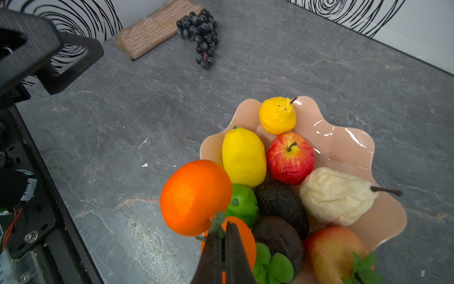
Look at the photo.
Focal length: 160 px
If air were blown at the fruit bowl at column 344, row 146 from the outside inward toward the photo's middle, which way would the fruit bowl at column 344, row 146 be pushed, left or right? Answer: Left
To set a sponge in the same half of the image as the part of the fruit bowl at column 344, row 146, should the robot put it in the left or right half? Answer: Right
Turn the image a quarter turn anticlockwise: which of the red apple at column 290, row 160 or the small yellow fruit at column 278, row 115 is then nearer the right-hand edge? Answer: The red apple
